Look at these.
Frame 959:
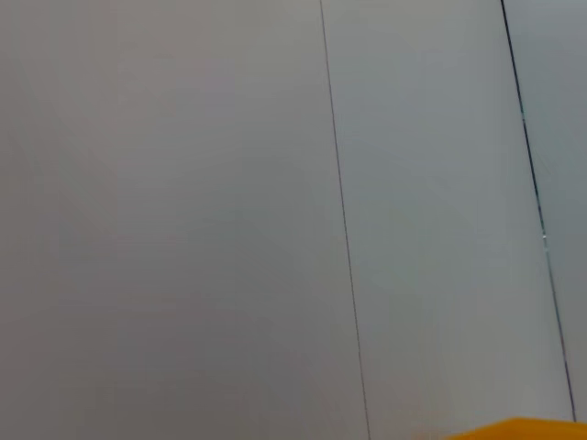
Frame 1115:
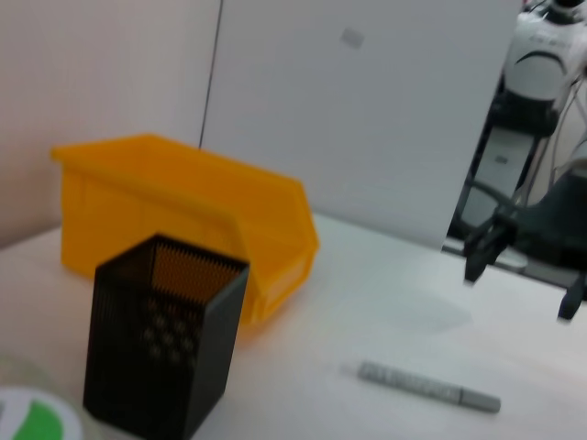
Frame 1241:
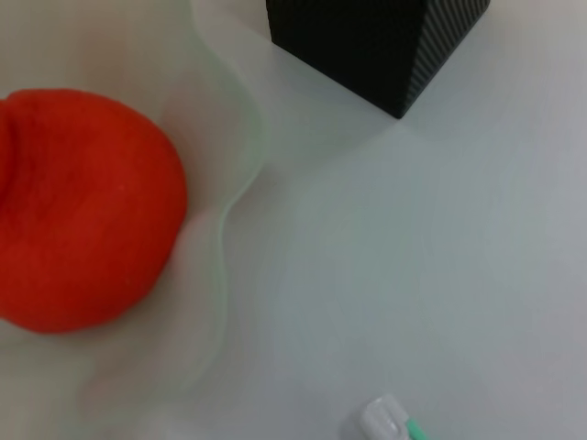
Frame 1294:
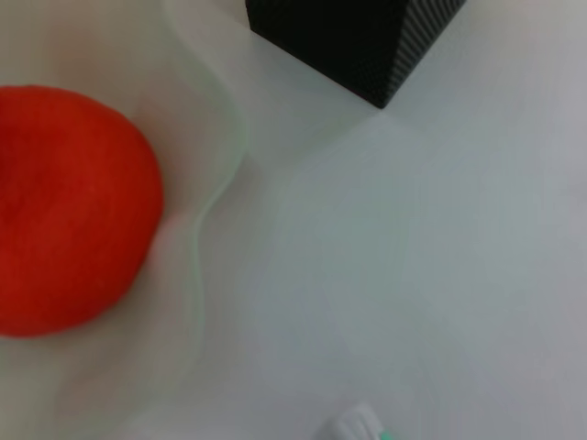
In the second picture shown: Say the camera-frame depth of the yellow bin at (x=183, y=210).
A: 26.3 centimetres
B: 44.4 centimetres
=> B: 44.4 centimetres
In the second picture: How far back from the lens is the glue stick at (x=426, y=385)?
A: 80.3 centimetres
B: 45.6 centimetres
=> B: 45.6 centimetres
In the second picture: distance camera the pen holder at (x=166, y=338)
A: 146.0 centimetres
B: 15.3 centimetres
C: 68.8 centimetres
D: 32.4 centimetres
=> D: 32.4 centimetres
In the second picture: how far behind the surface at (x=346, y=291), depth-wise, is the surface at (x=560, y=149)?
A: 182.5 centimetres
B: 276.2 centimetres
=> A: 182.5 centimetres
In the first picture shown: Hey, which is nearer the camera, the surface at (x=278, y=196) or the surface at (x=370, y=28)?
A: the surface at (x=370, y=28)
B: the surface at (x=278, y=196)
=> B: the surface at (x=278, y=196)
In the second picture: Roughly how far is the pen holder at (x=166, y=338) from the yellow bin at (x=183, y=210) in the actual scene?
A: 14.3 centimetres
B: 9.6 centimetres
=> A: 14.3 centimetres
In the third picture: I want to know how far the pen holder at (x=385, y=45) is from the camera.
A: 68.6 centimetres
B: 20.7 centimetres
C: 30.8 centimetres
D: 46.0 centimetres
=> B: 20.7 centimetres
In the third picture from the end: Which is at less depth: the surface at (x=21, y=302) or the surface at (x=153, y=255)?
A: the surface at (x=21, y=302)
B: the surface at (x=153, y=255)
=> B: the surface at (x=153, y=255)
